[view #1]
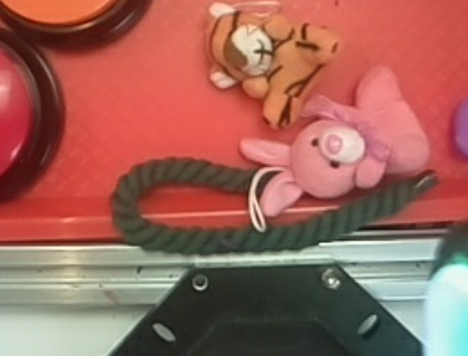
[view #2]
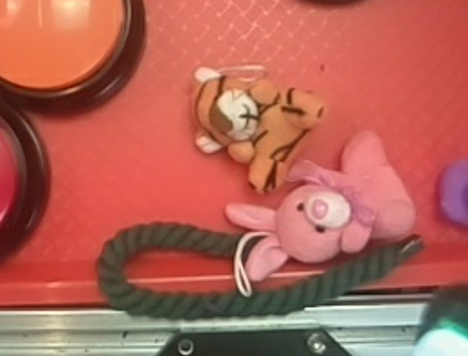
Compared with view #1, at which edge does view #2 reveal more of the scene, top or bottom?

top

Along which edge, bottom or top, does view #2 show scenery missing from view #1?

top

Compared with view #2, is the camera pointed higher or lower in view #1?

lower

